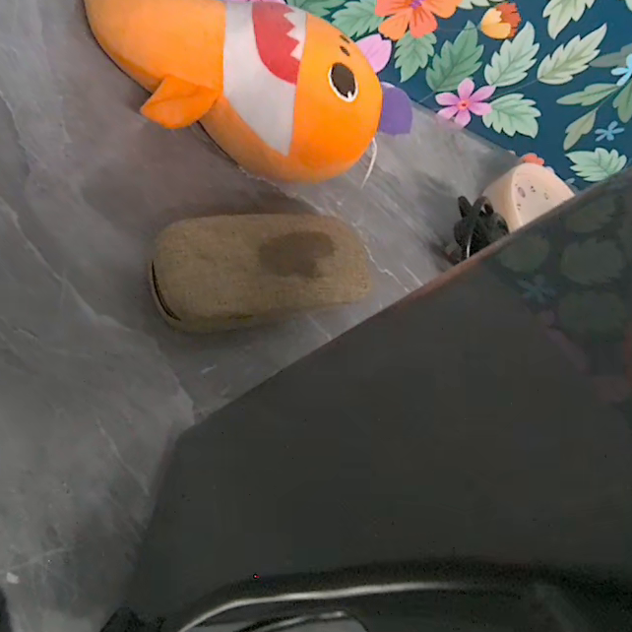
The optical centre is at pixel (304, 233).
Could you estimate the x, y, z coordinates of the orange toy fish relative to the camera? I'd like them in cm, and the axes are x right, y down, z forward.
-1.5, -9.6, 39.0
With the camera at the origin and axes x right, y down, z forward, what are the coordinates of the brown sponge in cm?
-2.2, 1.5, 37.6
